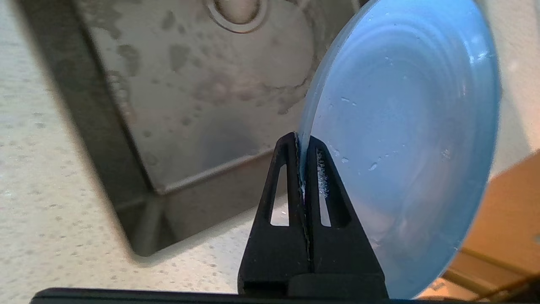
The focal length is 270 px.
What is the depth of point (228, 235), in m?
0.26
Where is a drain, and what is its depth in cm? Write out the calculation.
Location: (238, 15)
Edge pixels: (211, 16), (265, 16)
Size in the image = 265 − 211 = 54 px
Real size ≈ 9.2 cm
Depth = focal length × real size ÷ size in the image = 270 × 9.2 ÷ 54 = 46.0 cm
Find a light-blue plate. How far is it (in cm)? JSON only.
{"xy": [403, 97], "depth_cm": 17.6}
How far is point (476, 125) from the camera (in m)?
0.20
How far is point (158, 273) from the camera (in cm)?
23.9
